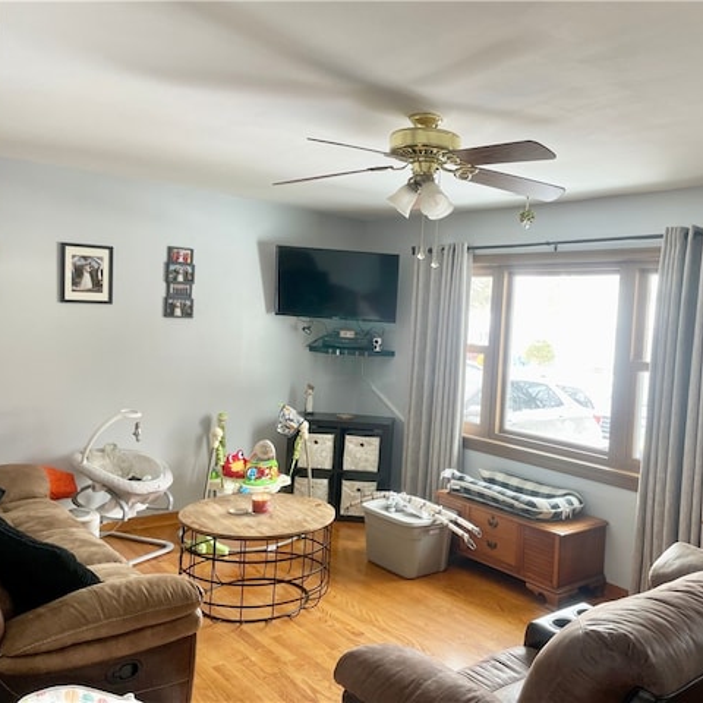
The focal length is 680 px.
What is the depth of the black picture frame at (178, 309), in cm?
471.9
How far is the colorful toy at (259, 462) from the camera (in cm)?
403.9
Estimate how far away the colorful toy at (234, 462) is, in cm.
412.5
